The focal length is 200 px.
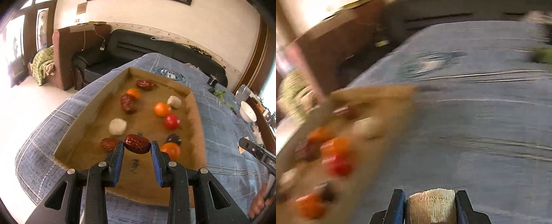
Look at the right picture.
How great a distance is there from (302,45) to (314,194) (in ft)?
4.590

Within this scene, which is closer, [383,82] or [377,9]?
[383,82]

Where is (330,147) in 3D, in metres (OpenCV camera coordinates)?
(-0.116, 0.046, 0.264)

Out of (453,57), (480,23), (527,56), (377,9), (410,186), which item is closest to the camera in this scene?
(410,186)

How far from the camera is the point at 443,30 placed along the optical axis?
2.016 ft

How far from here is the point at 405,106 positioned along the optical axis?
27.6 centimetres

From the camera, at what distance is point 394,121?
0.840 ft

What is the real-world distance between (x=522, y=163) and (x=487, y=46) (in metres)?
0.335

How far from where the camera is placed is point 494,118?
0.251 meters

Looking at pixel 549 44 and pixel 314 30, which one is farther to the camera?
pixel 314 30

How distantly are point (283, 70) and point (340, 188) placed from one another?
3420 millimetres

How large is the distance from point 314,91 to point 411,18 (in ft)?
3.200

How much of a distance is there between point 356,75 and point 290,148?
1.142 meters

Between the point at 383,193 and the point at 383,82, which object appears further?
the point at 383,82

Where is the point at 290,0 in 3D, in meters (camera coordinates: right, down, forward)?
(-2.017, -1.906, 2.521)

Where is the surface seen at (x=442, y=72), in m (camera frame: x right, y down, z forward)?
(0.055, -0.078, 0.391)

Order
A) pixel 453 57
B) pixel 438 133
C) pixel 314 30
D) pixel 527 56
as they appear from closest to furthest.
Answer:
pixel 438 133, pixel 527 56, pixel 453 57, pixel 314 30

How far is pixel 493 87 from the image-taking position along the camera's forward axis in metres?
0.298

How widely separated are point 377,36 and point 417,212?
1770mm

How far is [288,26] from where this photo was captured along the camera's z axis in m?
2.752

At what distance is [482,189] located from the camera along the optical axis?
0.596ft

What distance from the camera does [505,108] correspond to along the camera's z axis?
0.255 meters

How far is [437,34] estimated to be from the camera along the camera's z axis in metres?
0.604
